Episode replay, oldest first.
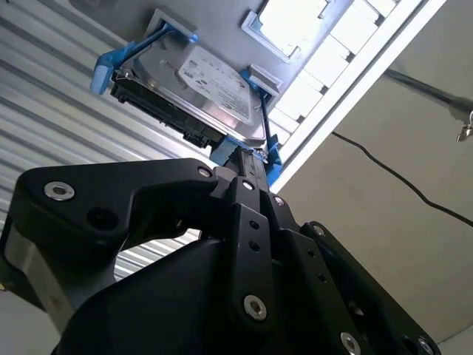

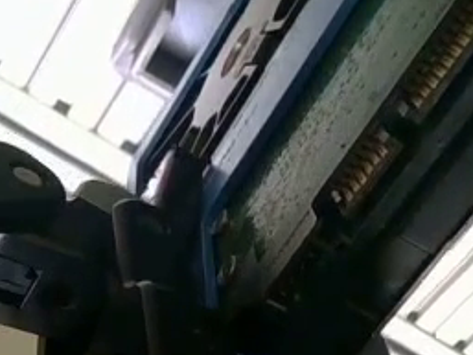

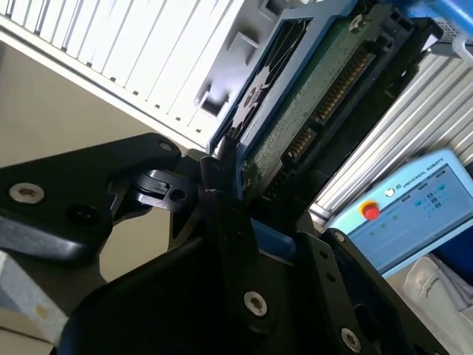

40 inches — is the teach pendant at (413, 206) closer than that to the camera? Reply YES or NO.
YES

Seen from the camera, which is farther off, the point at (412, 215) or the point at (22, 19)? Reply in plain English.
The point at (412, 215), by depth.

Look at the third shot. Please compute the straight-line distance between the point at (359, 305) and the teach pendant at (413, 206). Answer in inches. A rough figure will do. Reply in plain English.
Looks like 22 inches.

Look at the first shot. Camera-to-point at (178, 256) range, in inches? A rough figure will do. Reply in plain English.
3 inches.

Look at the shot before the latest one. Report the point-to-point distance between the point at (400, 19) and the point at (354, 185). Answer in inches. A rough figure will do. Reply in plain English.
approx 1 inch

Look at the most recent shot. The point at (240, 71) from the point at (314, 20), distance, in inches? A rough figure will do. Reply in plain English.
Around 14 inches, point to point.

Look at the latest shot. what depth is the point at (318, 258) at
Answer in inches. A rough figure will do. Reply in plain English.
Somewhere near 4 inches.

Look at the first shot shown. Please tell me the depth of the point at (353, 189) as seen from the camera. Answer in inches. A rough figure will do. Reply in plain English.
Close to 54 inches.

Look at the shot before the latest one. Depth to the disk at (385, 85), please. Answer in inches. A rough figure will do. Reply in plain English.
Somewhere near 4 inches.

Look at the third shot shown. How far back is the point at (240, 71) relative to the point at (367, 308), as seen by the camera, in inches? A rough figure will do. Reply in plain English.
Around 14 inches, I think.

